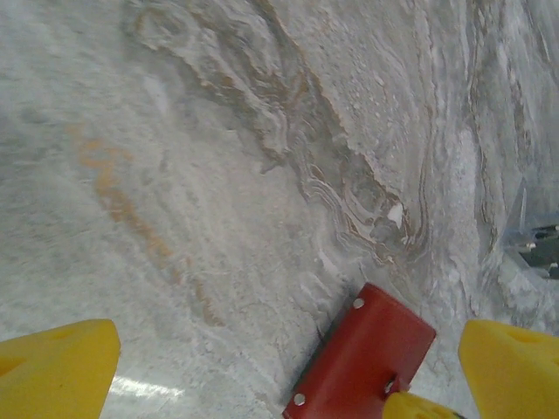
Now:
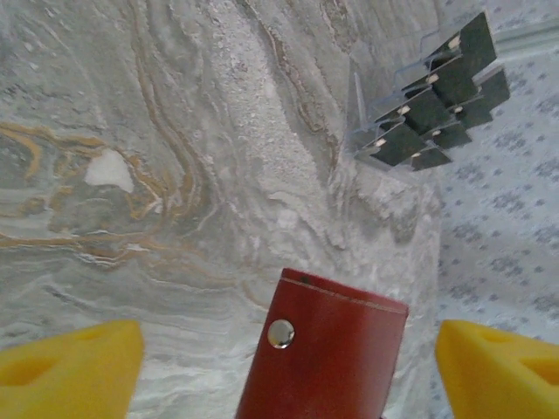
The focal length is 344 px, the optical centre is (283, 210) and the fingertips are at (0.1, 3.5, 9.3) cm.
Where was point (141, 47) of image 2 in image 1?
[427, 153]
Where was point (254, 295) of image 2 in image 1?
[423, 318]
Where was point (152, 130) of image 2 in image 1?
[416, 198]
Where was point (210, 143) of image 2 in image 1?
[435, 213]
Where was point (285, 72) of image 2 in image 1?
[482, 179]
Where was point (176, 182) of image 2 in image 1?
[415, 230]
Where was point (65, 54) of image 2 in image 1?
[402, 152]
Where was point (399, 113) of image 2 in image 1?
[556, 228]
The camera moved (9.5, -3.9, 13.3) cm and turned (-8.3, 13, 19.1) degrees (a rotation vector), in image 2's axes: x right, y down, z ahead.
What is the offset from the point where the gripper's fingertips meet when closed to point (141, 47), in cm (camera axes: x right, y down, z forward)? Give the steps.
Same point in image 1: (427, 153)
Lens distortion: small
With the camera's turn undone = (427, 153) rotated by (8.3, -13, -19.1) degrees = (314, 75)
Shift in x = 314 - 141 = 173 px
Pixels from centre = 314 - 283 = 31 px
Depth = (focal length * move right - pixels from centre * move ahead) / shift = (344 * 9.5 - 31 * 13.3) / 173 = (3268 - 412.3) / 173 = 2855.7 / 173 = 16.5 cm
Right of the camera = (x - centre x) * depth / focal length = (141 - 283) * 16.5 / 344 = -6.8 cm
Down from the camera = (y - centre y) * depth / focal length = (47 - 210) * 16.5 / 344 = -7.8 cm
Offset = (right, down, depth) - fingertips = (-6.8, -7.8, 16.5) - (0.1, 3.5, 9.3) = (-6.9, -11.3, 7.2) cm
If I closed now, would that point be between the fingertips? no
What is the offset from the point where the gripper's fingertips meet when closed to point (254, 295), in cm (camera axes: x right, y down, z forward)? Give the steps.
Same point in image 1: (423, 318)
Lens distortion: small
With the camera's turn undone = (423, 318) rotated by (8.3, -13, -19.1) degrees = (354, 226)
Shift in x = 354 - 254 = 100 px
Pixels from centre = 354 - 283 = 71 px
Depth = (focal length * move right - pixels from centre * move ahead) / shift = (344 * 9.5 - 71 * 13.3) / 100 = (3268 - 944.3) / 100 = 2323.7 / 100 = 23.2 cm
Right of the camera = (x - centre x) * depth / focal length = (254 - 283) * 23.2 / 344 = -2.0 cm
Down from the camera = (y - centre y) * depth / focal length = (295 - 210) * 23.2 / 344 = 5.7 cm
Offset = (right, down, depth) - fingertips = (-2.0, 5.7, 23.2) - (0.1, 3.5, 9.3) = (-2.1, 2.2, 13.9) cm
If I closed now, would that point be between the fingertips? no
